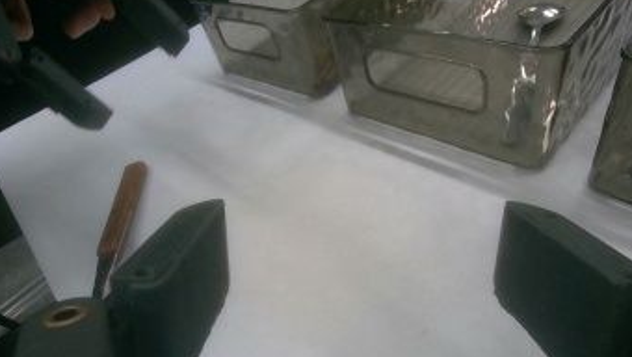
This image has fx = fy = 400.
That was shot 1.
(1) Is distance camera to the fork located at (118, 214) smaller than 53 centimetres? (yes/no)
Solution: yes
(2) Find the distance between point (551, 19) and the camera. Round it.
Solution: about 34 centimetres
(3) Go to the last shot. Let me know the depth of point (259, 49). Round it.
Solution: about 36 centimetres
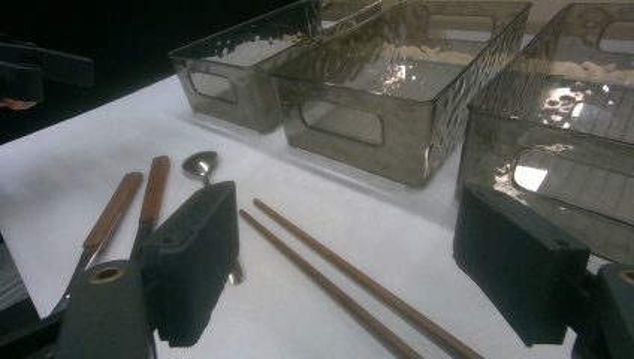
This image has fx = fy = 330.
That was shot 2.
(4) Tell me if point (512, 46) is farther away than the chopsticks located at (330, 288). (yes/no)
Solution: yes
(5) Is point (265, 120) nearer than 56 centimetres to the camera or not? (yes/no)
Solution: yes
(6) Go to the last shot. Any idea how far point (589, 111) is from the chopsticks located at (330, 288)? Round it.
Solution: about 31 centimetres
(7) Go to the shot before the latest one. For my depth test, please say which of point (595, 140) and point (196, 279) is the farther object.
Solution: point (595, 140)
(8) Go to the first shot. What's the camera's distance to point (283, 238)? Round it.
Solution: about 24 centimetres
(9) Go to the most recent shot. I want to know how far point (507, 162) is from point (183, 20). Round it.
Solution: about 60 centimetres
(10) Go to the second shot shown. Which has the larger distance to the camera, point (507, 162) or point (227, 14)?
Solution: point (227, 14)
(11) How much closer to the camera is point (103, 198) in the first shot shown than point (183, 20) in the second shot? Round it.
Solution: 26 centimetres
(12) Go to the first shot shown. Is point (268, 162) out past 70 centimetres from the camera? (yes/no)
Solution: no
